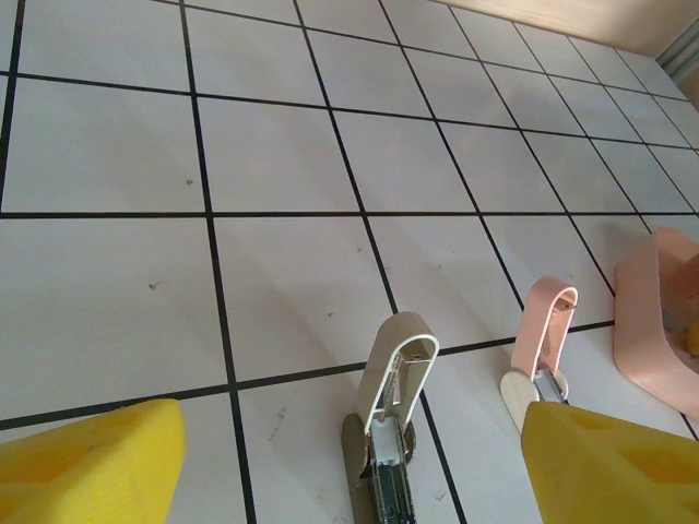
### How far ahead of the fingertips is the pink mini stapler at 544,338, measured along the gripper's pointing direction?
about 5.0 in

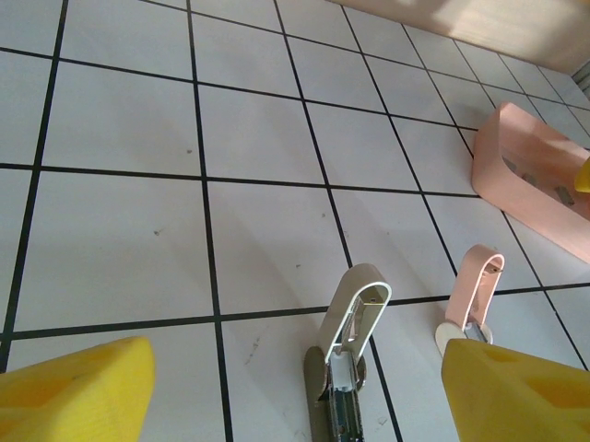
### How far ahead of the fingertips is the pink stapler at 475,295, measured along the gripper's pointing direction?
about 5.1 in

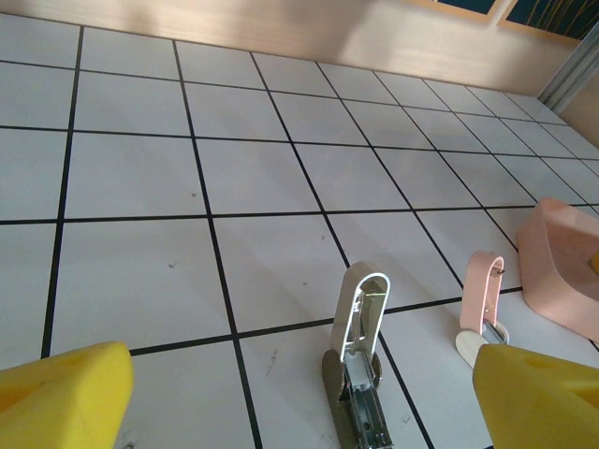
### How far ahead of the fingertips is the pink lid at 482,295, measured along the gripper's pointing direction?
about 5.1 in

